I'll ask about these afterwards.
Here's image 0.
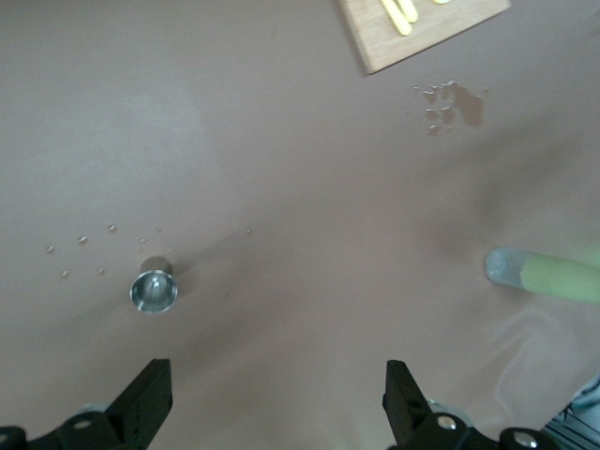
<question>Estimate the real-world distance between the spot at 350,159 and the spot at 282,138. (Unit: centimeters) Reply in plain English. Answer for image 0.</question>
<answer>The straight-line distance between the spot at 350,159 and the spot at 282,138 is 12.0 cm.</answer>
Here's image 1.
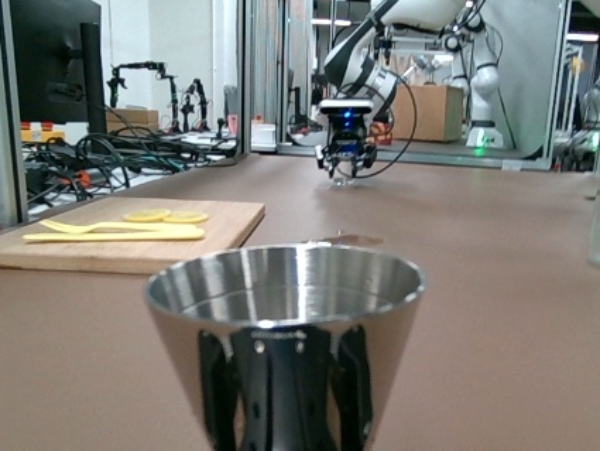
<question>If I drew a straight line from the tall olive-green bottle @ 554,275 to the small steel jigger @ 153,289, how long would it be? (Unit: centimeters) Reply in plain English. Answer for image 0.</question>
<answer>Straight-line distance, the tall olive-green bottle @ 554,275 to the small steel jigger @ 153,289: 62.7 cm.</answer>
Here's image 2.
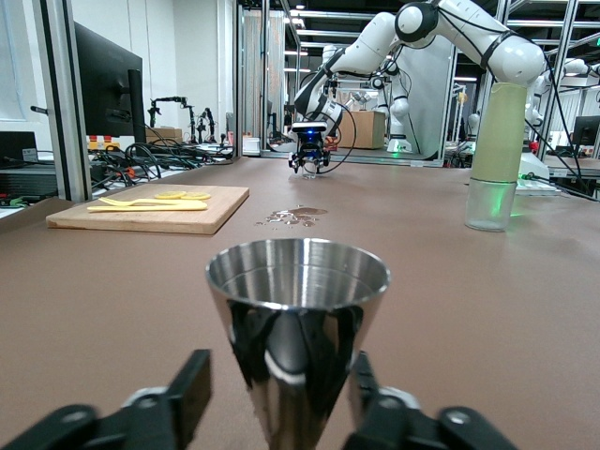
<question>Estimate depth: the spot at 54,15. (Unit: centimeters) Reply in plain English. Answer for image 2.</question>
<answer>The camera is separated from the spot at 54,15 by 55.4 cm.</answer>
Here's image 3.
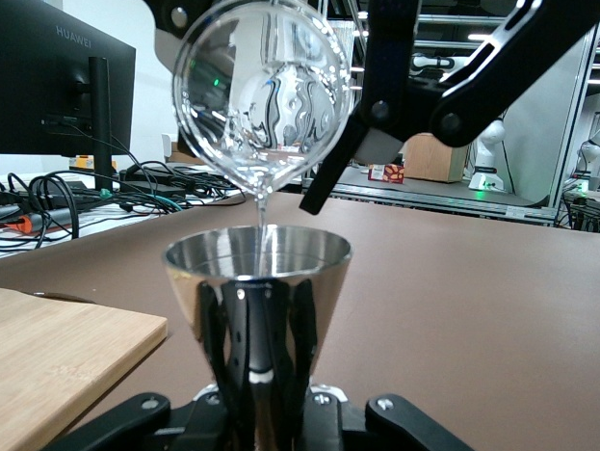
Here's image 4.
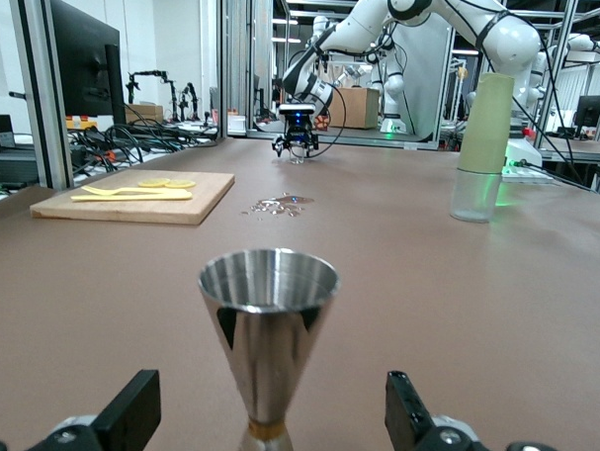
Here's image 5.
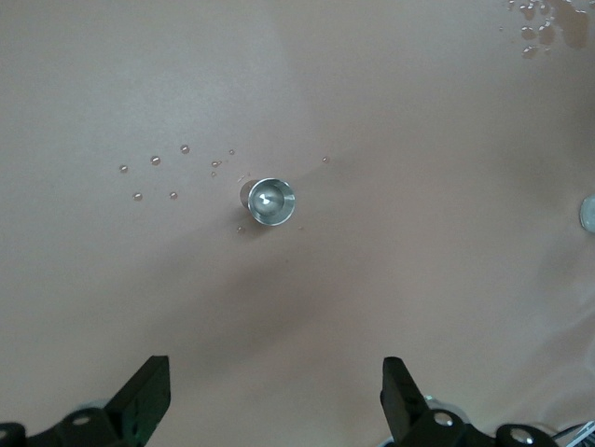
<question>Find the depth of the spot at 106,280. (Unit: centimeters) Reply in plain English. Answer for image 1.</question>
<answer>The distance from the camera to the spot at 106,280 is 50.6 cm.</answer>
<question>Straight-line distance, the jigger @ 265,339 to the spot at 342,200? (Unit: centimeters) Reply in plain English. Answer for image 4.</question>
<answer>Going straight from the jigger @ 265,339 to the spot at 342,200 covers 63.4 cm.</answer>
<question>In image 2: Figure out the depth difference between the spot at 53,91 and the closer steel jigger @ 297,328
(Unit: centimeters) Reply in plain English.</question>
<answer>Taking the steel jigger @ 297,328 as the reference, the spot at 53,91 is farther away by 50.5 cm.</answer>
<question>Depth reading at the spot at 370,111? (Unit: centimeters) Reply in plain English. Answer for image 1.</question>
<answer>The spot at 370,111 is at a depth of 121.1 cm.</answer>
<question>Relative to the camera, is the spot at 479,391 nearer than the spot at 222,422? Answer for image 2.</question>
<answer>No</answer>
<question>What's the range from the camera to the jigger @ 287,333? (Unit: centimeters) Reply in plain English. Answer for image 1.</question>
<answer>The camera sees the jigger @ 287,333 at a depth of 7.4 cm.</answer>
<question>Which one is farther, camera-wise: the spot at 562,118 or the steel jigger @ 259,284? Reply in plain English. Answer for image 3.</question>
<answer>Out of the spot at 562,118 and the steel jigger @ 259,284, the one further from the camera is the spot at 562,118.</answer>
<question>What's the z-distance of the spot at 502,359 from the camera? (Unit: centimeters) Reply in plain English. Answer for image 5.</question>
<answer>The camera is separated from the spot at 502,359 by 62.2 cm.</answer>
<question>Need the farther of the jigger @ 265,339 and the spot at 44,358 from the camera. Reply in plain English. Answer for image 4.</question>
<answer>Between the spot at 44,358 and the jigger @ 265,339, the one that lies farther from the camera is the spot at 44,358.</answer>
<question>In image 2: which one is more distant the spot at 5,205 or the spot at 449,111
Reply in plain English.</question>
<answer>Comparing the spot at 5,205 with the spot at 449,111, the object at greater depth is the spot at 449,111.</answer>
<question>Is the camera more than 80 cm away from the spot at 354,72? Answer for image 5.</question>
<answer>No</answer>
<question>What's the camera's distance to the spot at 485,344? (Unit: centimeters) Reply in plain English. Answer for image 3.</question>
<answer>The z-distance from the camera to the spot at 485,344 is 36.8 cm.</answer>
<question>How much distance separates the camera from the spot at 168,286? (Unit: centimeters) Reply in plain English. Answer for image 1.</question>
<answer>The spot at 168,286 is at a depth of 10.8 cm.</answer>
